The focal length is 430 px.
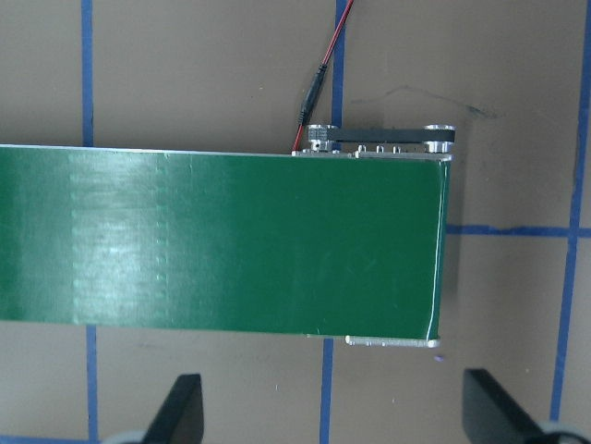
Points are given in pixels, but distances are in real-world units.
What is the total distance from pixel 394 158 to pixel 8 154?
1.047 feet

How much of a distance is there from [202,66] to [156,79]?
46mm

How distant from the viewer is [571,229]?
1.383 feet

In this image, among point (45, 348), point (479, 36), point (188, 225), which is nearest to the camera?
point (188, 225)

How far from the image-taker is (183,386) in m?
0.134

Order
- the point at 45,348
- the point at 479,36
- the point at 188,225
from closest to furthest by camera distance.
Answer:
1. the point at 188,225
2. the point at 479,36
3. the point at 45,348

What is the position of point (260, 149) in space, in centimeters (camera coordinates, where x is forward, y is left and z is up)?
(41.6, 3.7, 7.0)

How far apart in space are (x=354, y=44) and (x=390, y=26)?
3.8 cm

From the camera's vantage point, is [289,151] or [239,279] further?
[289,151]

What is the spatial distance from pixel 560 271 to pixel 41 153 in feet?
1.618

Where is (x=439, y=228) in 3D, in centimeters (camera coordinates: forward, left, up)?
(35.4, -11.6, -0.5)

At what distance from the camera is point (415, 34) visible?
40.4 centimetres

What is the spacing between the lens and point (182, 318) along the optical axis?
0.364 meters

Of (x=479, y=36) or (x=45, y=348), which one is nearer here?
(x=479, y=36)

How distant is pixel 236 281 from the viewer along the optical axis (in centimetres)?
36.1

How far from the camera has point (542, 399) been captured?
44.0 centimetres

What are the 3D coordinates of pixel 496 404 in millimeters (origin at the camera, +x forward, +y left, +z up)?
(120, -55, -51)

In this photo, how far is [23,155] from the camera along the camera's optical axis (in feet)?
1.159

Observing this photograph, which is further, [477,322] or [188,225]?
[477,322]

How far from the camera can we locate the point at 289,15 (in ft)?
1.322

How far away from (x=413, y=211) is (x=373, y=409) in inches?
8.79

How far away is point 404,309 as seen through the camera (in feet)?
1.183

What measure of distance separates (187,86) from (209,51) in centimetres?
3.9
